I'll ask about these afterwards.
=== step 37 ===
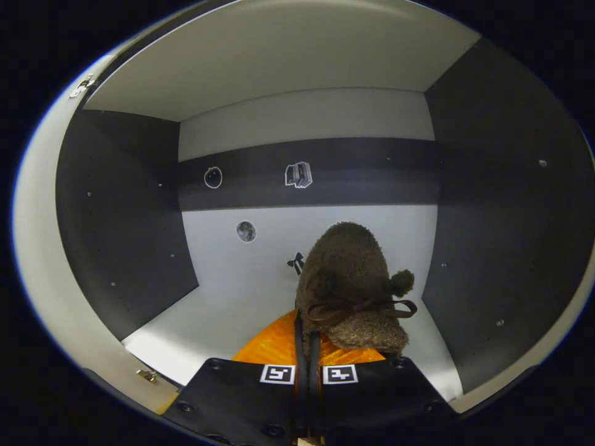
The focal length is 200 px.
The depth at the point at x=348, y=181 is 30.8 centimetres.
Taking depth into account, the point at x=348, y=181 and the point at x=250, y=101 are 26.4 centimetres apart.
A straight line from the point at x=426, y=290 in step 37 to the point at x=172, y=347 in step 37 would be 46.0 centimetres long.
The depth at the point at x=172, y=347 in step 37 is 20.6 centimetres.
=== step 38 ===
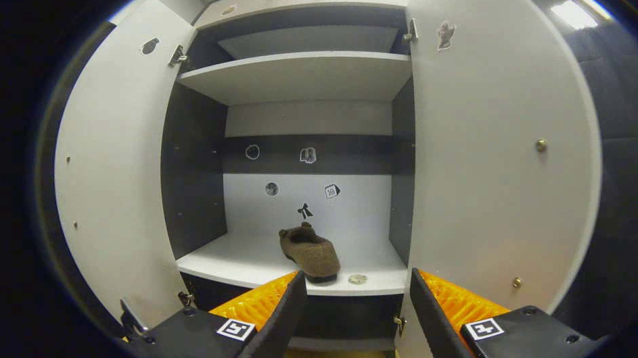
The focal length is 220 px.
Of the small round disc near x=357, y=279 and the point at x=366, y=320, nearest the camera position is the small round disc near x=357, y=279.
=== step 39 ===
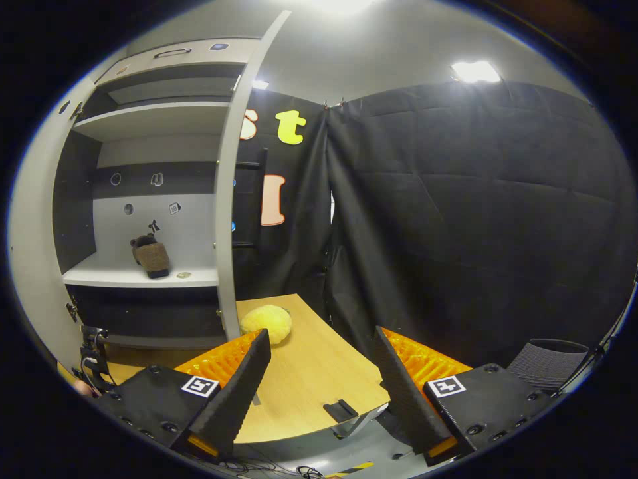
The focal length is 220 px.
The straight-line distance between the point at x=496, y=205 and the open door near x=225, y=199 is 80.1 centimetres.
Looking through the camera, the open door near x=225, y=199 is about 18.0 centimetres away.
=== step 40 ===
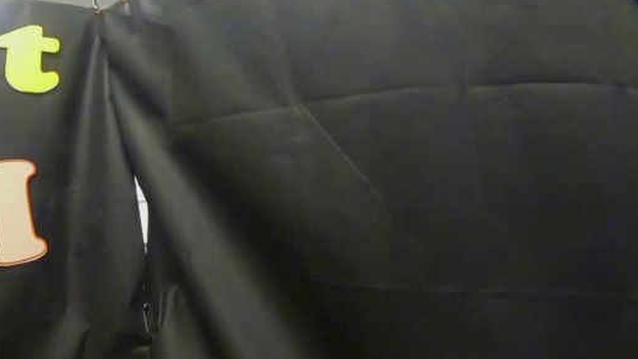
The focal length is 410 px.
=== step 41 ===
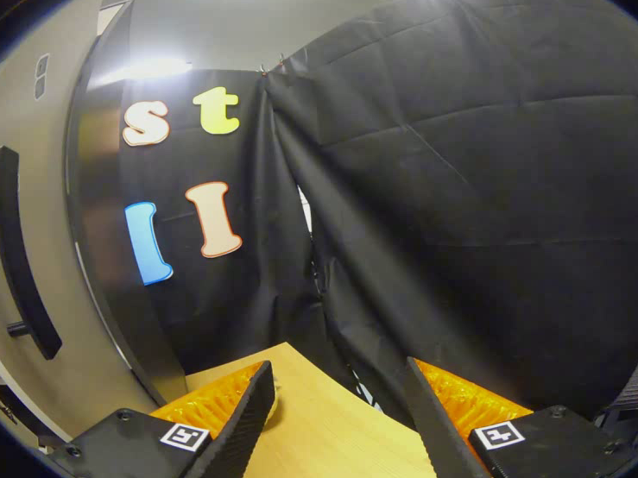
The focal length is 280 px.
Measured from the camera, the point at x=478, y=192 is 55.4 centimetres away.
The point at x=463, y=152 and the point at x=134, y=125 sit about 106.9 centimetres from each other.
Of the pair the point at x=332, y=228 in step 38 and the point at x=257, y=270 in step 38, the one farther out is the point at x=332, y=228 in step 38.
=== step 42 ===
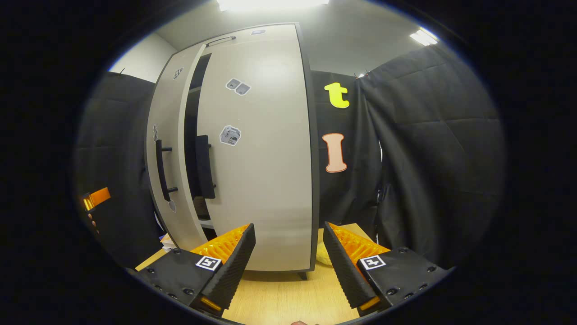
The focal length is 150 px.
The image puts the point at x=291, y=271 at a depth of 32.7 centimetres.
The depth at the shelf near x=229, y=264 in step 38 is 40.9 centimetres.
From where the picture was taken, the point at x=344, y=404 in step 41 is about 56.8 centimetres away.
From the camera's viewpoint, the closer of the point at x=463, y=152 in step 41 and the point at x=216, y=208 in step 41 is the point at x=463, y=152 in step 41.
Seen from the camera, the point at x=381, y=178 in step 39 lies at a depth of 93.0 centimetres.
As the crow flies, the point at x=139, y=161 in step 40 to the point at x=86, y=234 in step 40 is 28.6 centimetres.
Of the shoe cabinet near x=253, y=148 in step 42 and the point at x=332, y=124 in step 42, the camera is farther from the point at x=332, y=124 in step 42.
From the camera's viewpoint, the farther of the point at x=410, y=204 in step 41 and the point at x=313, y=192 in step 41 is the point at x=313, y=192 in step 41.
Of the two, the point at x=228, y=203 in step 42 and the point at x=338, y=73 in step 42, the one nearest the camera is the point at x=228, y=203 in step 42.
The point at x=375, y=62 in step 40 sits 71.2 centimetres from the camera.
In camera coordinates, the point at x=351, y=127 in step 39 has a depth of 107.9 centimetres.
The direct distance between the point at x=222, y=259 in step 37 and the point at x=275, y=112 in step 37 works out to 34.8 centimetres.
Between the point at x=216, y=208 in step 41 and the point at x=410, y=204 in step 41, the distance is 70.0 centimetres.
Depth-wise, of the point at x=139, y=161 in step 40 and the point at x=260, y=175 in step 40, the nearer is the point at x=260, y=175 in step 40.
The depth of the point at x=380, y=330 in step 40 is 67.6 centimetres.
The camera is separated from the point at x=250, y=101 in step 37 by 31.2 centimetres.
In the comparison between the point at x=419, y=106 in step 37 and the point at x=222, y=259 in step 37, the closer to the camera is the point at x=419, y=106 in step 37.
